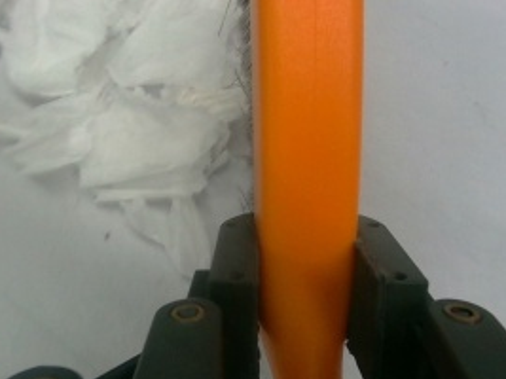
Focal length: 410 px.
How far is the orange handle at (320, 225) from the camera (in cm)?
8.9
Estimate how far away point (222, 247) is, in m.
0.090
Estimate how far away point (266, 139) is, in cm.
8.7
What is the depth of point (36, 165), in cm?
17.7
